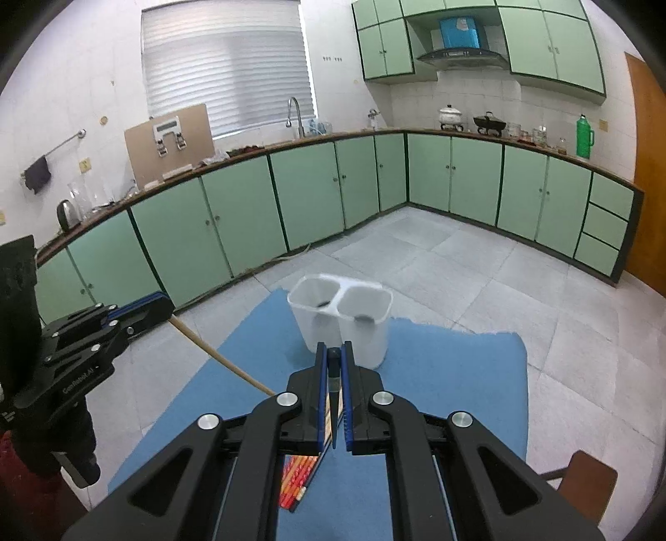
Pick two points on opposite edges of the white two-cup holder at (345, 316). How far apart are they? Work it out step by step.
True size ≈ 14.0 cm
Opposite edges: (291, 310), (388, 328)
Size in the image = √((388 - 291)² + (328 - 310)²) = 99 px
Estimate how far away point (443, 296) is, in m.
1.268
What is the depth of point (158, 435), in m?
0.302
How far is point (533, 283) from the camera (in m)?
1.228
